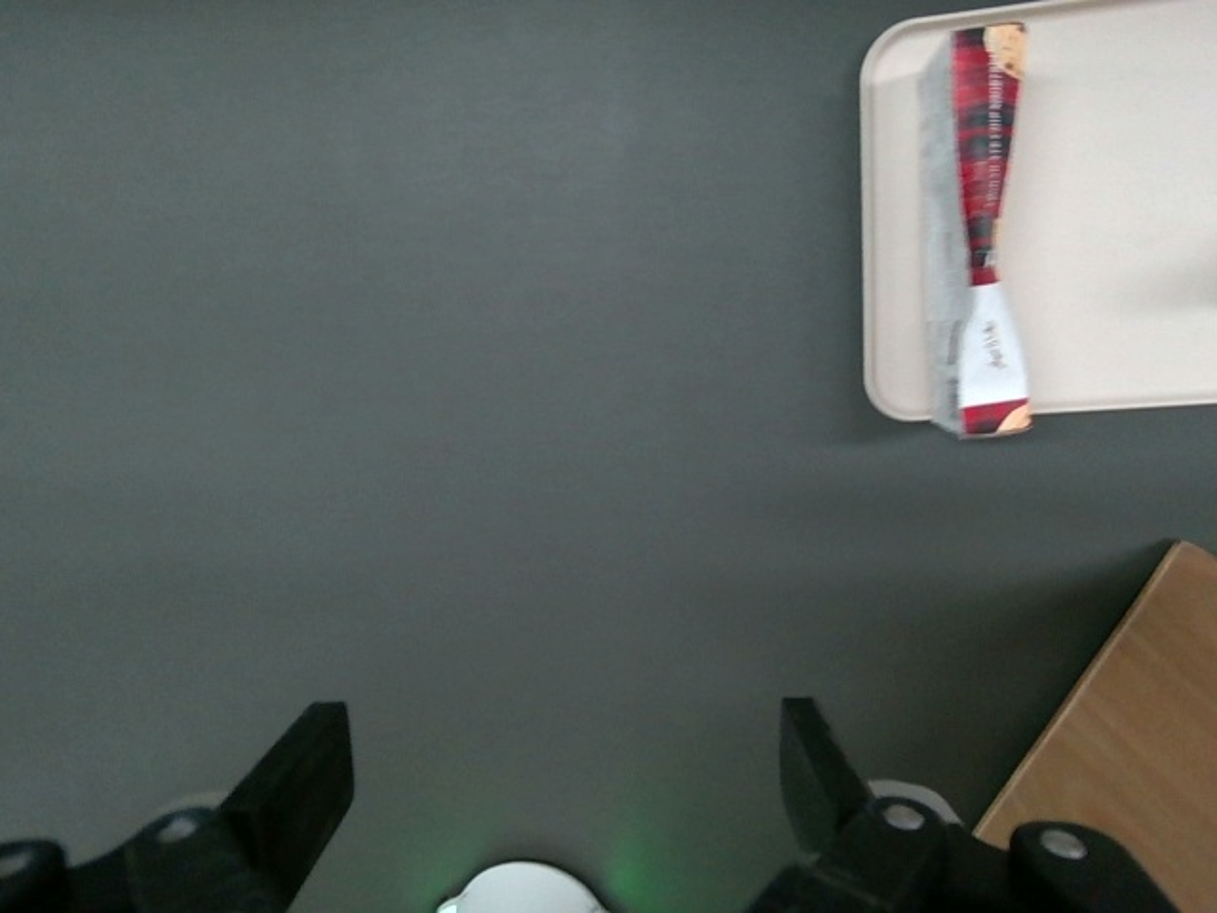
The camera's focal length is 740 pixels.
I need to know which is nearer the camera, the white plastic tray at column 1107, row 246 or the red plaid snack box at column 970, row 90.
red plaid snack box

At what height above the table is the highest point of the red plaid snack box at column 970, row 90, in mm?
88

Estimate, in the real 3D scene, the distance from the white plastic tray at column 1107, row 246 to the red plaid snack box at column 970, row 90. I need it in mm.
171

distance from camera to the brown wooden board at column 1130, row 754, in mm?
496

